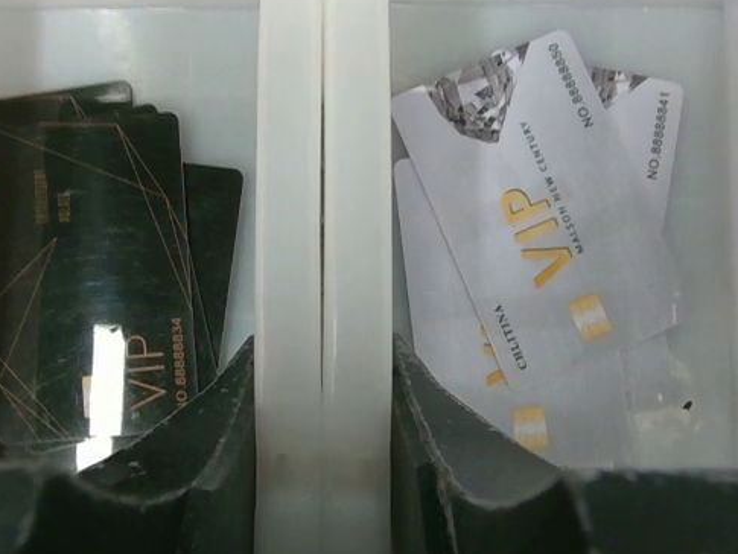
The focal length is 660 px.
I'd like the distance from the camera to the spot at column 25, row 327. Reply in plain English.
In this image, the depth of the spot at column 25, row 327 is roughly 18.0 centimeters.

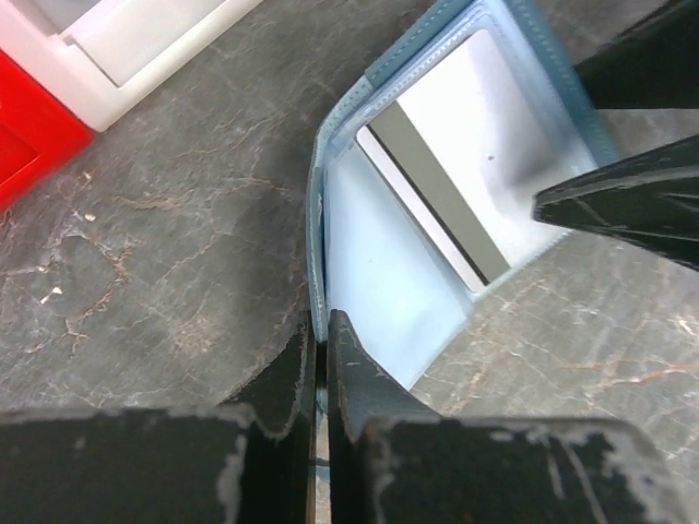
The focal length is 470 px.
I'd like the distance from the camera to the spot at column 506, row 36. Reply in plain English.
In this image, the depth of the spot at column 506, row 36 is roughly 16.5 centimeters.

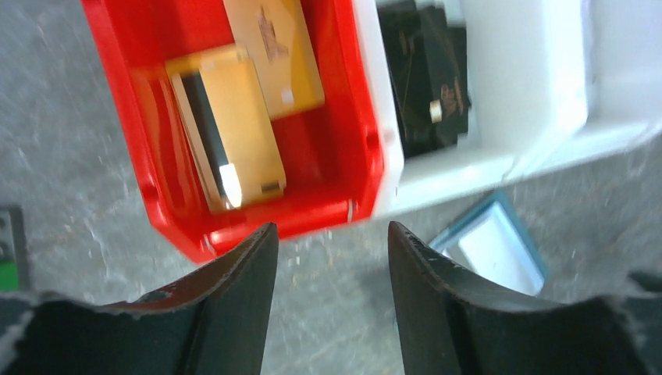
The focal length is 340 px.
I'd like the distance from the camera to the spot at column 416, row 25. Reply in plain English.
In this image, the depth of the spot at column 416, row 25 is roughly 24.3 centimeters.

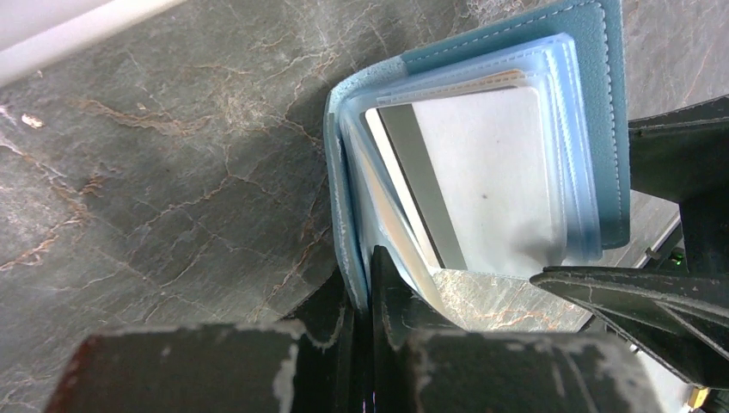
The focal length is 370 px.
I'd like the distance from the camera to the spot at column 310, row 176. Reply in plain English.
In this image, the depth of the spot at column 310, row 176 is roughly 13.4 centimeters.

